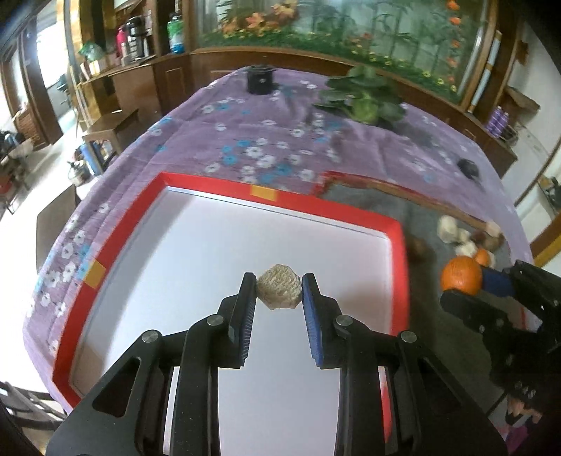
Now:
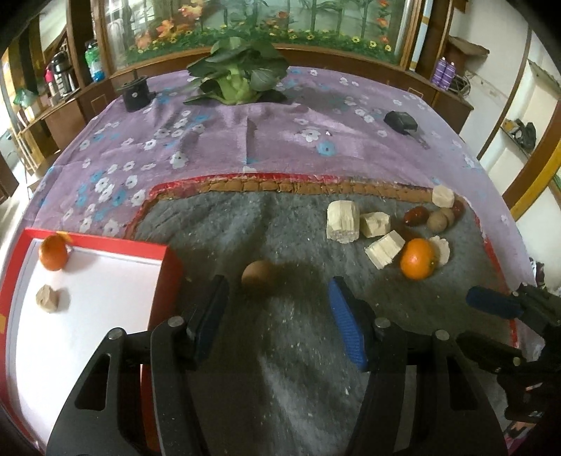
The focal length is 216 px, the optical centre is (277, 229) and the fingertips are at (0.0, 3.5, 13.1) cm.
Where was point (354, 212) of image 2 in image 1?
[455, 225]
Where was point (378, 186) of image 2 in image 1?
[459, 213]
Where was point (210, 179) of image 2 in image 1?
[370, 179]
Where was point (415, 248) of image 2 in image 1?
[480, 254]
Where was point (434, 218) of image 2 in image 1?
[488, 241]
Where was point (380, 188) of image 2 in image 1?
[460, 215]
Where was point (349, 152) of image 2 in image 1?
[441, 185]
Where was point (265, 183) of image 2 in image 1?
[405, 194]
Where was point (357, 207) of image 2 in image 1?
[455, 222]
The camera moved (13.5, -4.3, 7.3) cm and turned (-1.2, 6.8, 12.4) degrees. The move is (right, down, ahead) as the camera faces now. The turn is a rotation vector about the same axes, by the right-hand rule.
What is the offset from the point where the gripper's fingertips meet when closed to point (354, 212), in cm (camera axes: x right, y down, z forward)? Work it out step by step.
Same point in image 1: (455, 225)
Lens distortion: too large to triangulate
Estimated depth ≈ 15.3 cm
Right of the camera ≈ 5.7 cm
Down from the camera ≈ -1.2 cm
From the fingertips = (right, down, depth) − fingertips = (5.7, -1.2, 15.3) − (0.0, 3.5, 13.1) = (5.7, -4.7, 2.2) cm
Between the fingers? no
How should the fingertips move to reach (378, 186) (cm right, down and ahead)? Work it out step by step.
Same point in image 1: (459, 213)
Lens distortion: too large to triangulate
Estimated depth ≈ 20.3 cm
Right of the camera ≈ 10.4 cm
Down from the camera ≈ -4.4 cm
From the fingertips = (right, down, depth) − fingertips = (10.4, -4.4, 20.3) − (0.0, 3.5, 13.1) = (10.4, -7.9, 7.2) cm
Between the fingers? no
